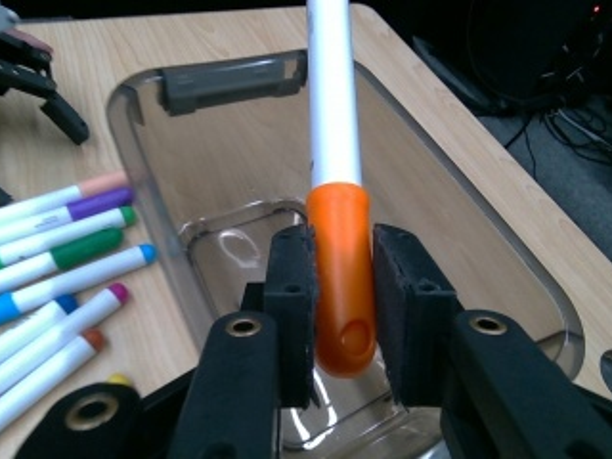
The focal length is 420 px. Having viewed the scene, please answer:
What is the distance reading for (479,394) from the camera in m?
0.060

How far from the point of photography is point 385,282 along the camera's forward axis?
91mm

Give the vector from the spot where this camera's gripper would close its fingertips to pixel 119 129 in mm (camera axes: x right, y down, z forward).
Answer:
(-100, -56, 90)

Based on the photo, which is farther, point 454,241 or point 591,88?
point 591,88

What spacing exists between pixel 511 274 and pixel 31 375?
273mm

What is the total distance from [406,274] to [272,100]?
0.747 ft

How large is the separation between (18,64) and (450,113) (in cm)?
42.5

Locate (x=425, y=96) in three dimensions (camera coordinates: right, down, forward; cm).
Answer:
(14.3, -15.9, 49.5)

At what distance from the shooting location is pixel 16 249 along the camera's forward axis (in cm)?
27.6

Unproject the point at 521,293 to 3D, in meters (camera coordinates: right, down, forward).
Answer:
(0.112, 0.033, 0.215)

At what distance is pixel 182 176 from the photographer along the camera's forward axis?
0.974ft

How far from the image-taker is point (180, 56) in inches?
17.59

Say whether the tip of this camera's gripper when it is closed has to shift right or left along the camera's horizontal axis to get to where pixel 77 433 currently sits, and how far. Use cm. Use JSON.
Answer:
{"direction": "left", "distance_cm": 3.8}

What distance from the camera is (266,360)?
61 mm

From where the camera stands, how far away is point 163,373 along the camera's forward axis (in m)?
0.264

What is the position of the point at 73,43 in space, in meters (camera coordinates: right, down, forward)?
(-0.239, -0.192, 0.426)

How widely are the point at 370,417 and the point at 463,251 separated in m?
0.125

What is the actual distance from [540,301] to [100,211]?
29.2 centimetres

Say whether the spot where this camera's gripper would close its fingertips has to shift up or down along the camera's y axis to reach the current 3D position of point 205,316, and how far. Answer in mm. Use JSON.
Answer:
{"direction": "down", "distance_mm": 26}

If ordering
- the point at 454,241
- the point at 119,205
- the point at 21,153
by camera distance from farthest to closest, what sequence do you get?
1. the point at 21,153
2. the point at 119,205
3. the point at 454,241

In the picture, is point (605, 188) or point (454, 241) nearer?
point (454, 241)

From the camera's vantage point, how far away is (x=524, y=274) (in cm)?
20.9

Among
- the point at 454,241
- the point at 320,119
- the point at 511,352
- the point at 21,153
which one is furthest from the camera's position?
the point at 21,153

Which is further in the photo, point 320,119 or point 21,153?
point 21,153

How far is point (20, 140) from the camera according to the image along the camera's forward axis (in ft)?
1.133

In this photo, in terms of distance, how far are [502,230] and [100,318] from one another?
24.7 cm

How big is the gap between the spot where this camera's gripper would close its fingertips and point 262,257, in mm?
219
